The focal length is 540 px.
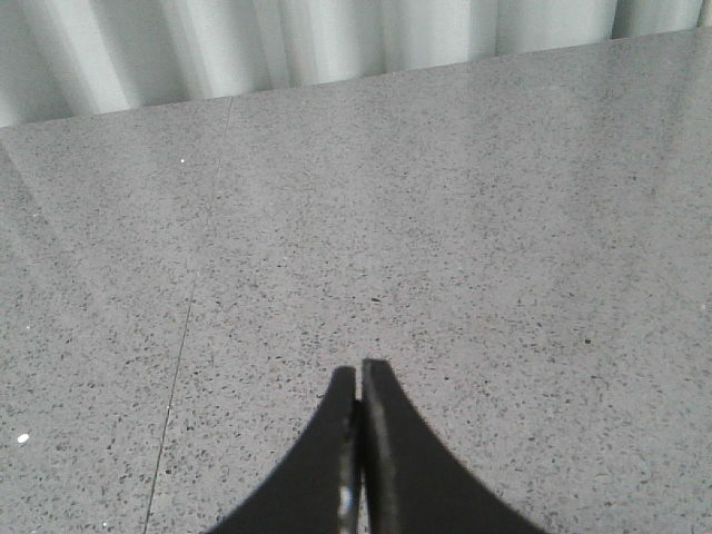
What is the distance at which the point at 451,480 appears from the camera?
72mm

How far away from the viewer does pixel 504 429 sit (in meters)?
0.274

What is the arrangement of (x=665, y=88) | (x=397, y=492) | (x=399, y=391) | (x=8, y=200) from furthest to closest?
1. (x=665, y=88)
2. (x=8, y=200)
3. (x=399, y=391)
4. (x=397, y=492)

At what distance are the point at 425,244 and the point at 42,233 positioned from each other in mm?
320

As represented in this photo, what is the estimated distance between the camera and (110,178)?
0.521m

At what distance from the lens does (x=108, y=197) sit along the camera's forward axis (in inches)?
19.49

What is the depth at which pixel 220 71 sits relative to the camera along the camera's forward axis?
628 millimetres

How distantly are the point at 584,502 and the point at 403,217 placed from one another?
237mm

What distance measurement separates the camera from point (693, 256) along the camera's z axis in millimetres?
356

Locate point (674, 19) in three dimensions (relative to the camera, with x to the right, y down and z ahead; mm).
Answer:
(373, -280, 651)

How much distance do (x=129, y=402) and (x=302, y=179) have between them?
0.794 feet

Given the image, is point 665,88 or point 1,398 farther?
point 665,88

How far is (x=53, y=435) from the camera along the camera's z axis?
0.301 metres

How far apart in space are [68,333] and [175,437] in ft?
0.416

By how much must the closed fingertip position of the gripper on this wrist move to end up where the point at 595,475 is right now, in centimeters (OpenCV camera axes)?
(10.7, 6.9, 13.5)

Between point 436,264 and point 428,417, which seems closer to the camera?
point 428,417

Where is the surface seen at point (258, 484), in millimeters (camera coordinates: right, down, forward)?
(-49, 111, 266)

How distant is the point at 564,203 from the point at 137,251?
33.0cm

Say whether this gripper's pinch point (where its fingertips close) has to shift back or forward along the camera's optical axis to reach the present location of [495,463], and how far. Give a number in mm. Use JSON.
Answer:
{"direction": "forward", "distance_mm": 144}

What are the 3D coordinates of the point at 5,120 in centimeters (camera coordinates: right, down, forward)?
(-40.7, -15.4, 63.0)

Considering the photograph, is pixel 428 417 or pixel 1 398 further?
pixel 1 398

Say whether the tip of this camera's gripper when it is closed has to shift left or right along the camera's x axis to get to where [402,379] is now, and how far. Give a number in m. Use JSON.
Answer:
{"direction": "right", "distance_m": 0.023}

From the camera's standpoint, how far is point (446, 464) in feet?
0.250

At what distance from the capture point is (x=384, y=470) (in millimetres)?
76

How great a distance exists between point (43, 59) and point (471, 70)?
47.1 centimetres

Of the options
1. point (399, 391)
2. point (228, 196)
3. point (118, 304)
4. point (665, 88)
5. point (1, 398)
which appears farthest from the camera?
point (665, 88)

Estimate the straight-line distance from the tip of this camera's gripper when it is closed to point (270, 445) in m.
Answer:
0.183
